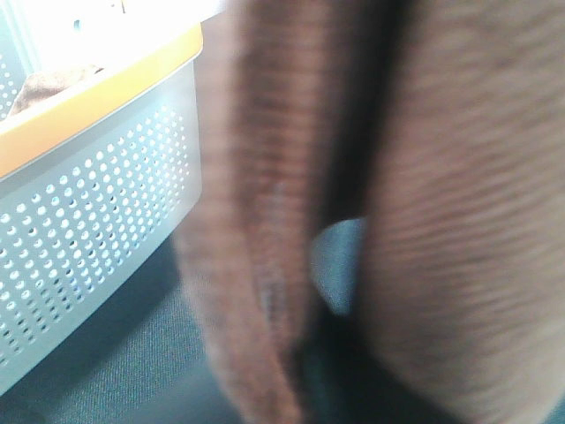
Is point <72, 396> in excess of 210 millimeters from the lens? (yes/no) yes
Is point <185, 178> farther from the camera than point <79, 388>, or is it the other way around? point <185, 178>
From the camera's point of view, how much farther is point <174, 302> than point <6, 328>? roughly 89 millimeters
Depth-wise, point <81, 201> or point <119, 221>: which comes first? point <81, 201>
